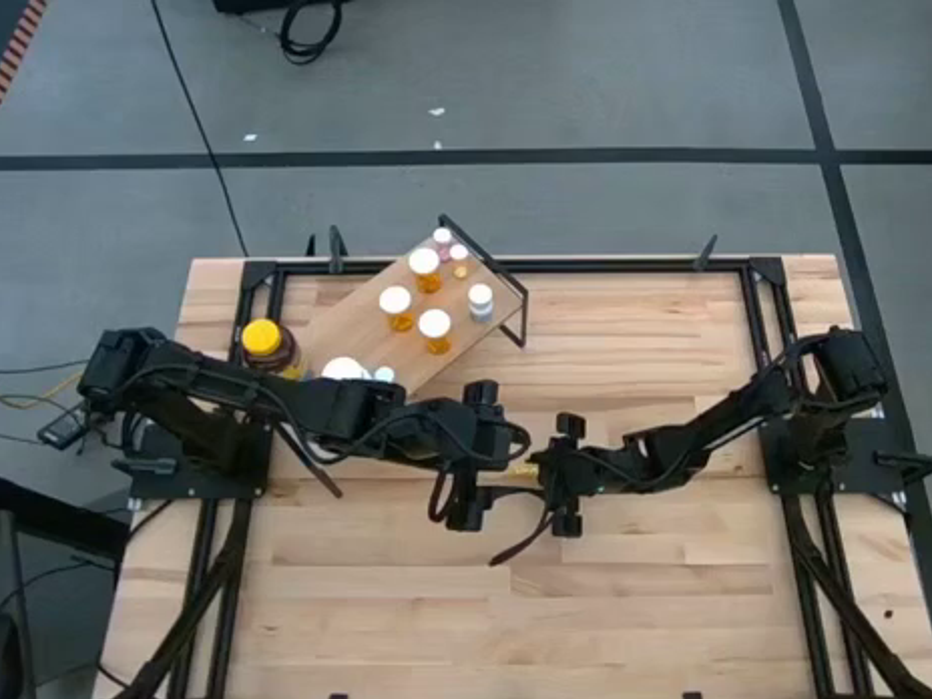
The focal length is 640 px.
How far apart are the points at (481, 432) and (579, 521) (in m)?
0.304
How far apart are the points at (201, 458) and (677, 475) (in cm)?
64.6
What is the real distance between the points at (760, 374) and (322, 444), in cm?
48.3
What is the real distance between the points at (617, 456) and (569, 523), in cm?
16.0
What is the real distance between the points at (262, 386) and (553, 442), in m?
0.453
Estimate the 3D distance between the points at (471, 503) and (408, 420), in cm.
15.4
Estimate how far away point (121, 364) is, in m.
0.671
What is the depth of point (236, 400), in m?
0.649
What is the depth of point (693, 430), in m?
0.797
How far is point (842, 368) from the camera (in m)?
0.680
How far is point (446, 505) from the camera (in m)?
0.763
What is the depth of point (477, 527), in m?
0.728
